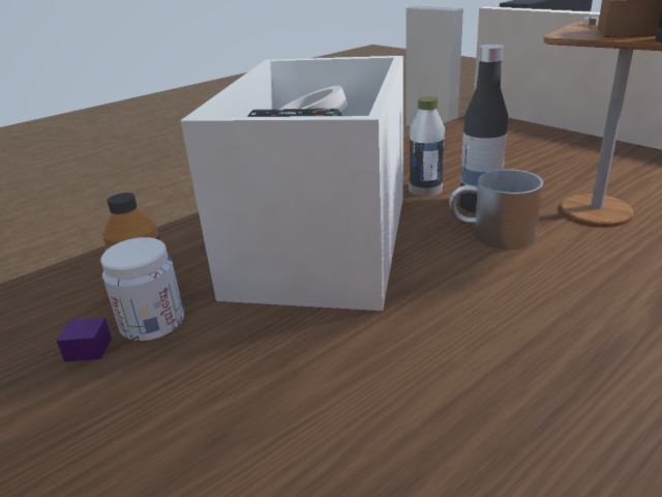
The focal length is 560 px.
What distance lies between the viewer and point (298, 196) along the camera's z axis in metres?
0.577

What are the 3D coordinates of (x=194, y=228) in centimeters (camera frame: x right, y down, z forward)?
(-20.6, -3.1, 84.2)

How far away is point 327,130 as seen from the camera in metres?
0.536

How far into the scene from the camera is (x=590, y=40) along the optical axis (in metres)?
0.655

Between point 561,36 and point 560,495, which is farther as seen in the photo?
point 561,36

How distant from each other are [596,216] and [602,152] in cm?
8.8

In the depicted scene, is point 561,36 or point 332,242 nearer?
point 332,242

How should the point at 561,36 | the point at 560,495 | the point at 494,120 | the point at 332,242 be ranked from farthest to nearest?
the point at 494,120
the point at 561,36
the point at 332,242
the point at 560,495

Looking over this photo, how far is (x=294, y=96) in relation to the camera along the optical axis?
82.3cm

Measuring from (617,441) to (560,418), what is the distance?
0.045 metres

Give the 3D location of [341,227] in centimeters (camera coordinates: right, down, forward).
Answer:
(1.1, -2.2, 58.5)

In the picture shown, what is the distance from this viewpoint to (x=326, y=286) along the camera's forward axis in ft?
2.056

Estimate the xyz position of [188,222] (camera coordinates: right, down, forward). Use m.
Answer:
(-0.220, -0.041, 0.862)

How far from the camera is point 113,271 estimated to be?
0.563m

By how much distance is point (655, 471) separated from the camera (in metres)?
0.426

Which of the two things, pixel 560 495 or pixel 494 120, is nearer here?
pixel 560 495

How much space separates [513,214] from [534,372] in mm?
240

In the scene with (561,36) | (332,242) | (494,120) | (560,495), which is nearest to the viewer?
(560,495)

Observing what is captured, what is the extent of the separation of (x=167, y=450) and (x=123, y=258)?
205mm

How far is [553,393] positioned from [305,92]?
0.534 metres

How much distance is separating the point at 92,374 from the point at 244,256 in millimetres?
197

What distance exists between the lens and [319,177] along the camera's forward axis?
56.2 centimetres

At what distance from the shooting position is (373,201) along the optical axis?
564mm
